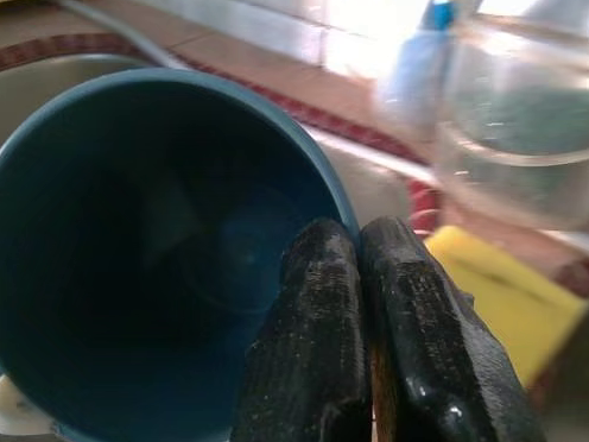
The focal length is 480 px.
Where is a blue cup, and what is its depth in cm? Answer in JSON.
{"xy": [134, 215], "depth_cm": 15.6}
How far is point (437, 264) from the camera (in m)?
0.08
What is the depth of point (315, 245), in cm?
8.1
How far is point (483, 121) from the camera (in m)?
0.24
